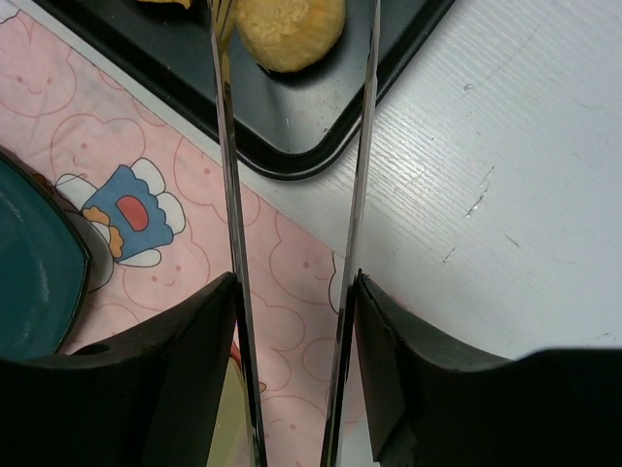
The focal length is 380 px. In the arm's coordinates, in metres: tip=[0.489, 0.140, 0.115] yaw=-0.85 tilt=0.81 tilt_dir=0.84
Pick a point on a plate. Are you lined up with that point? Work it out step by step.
Plate: at (44, 255)
Where the gripper would land if lowered straight down: (320, 252)
Offset right in the image ≈ -0.182 m
Offset up in the image ≈ -0.004 m
Image right, in the arm's axes = (cos(yaw), sin(yaw)) = (cos(-0.85), sin(-0.85)) = (0.660, -0.751)
Image up, in the arm's axes = (-sin(yaw), cos(yaw)) = (0.751, 0.660)
Move = offset right * image right + offset up * image up = -0.182 * (0.660, -0.751) + (-0.004) * (0.751, 0.660) = (-0.123, 0.134) m
Goal = tip + move = (0.489, 0.140) + (-0.123, 0.134) = (0.366, 0.274) m
Distance to move = sqrt((-0.123)^2 + 0.134^2) = 0.182 m
Lined up (within 0.02 m)? 0.182 >= 0.02, so no
